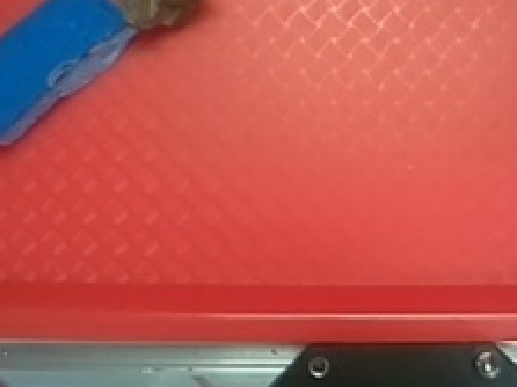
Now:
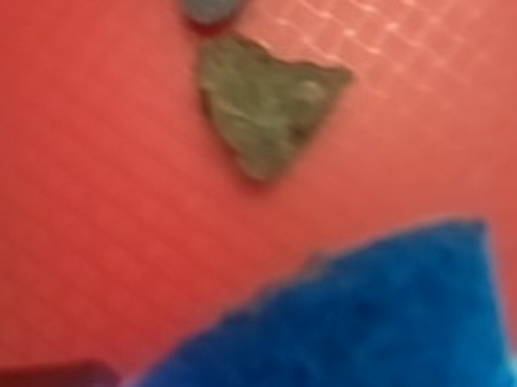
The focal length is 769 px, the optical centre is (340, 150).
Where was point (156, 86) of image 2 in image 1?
out of view
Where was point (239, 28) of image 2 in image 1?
out of view
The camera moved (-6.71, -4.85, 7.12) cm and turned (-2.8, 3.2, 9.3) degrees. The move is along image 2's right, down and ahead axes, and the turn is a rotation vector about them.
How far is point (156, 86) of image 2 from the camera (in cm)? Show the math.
Match in image 1: out of view, so can't triangulate
Depth ≈ 20.0 cm
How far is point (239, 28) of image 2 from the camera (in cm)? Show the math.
Match in image 1: out of view, so can't triangulate
Depth ≈ 20.1 cm
